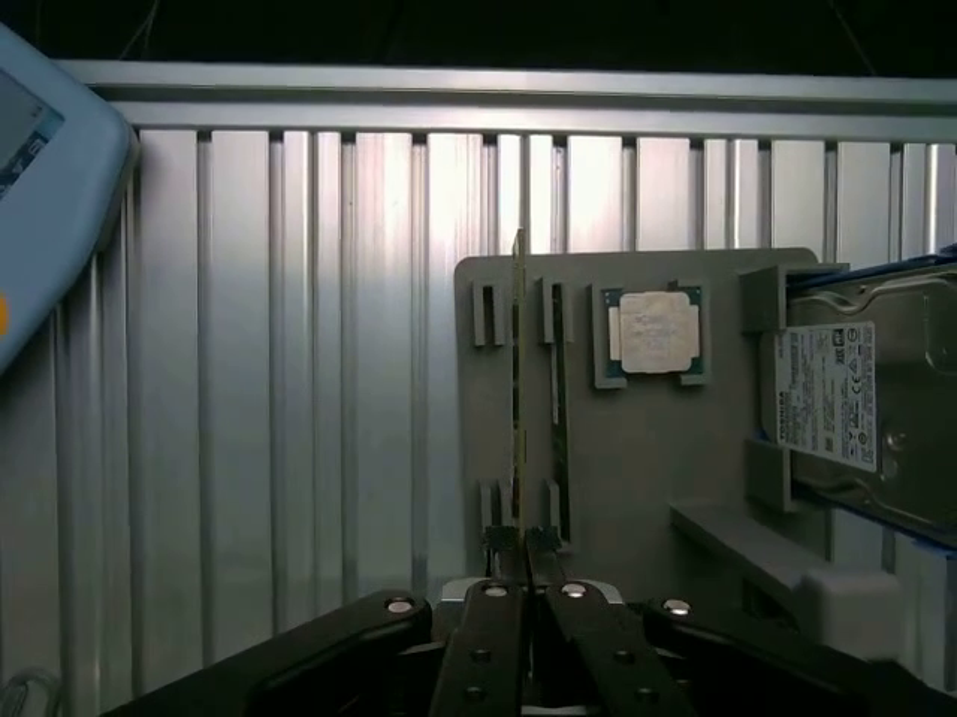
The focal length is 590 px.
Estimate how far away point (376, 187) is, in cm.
33.1
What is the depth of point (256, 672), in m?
0.079
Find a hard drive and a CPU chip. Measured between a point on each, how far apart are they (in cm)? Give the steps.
Hard drive: pixel (869, 404), depth ~ 23.9 cm
CPU chip: pixel (652, 332), depth ~ 31.5 cm
Difference across the image ~ 7.5 cm
Depth difference = 31.5 - 23.9 = 7.6 cm
Total distance = sqrt(difference across the image**2 + depth difference**2) = sqrt(7.5**2 + 7.6**2) = 10.7 cm
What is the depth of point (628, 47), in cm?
115.2
